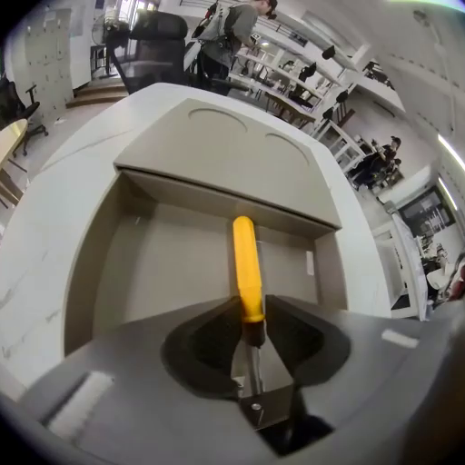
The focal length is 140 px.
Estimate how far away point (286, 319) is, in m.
0.073
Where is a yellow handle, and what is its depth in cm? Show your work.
Position in the image: (243, 234)
Edges: (243, 216), (253, 323)
Size in pixels = √((253 − 243)² + (323 − 216)²) = 107 px
True size ≈ 9.6 cm
Depth = focal length × true size ÷ size in pixels = 140 × 9.6 ÷ 107 = 12.6 cm
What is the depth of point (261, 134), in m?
0.174
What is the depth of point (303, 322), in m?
0.059
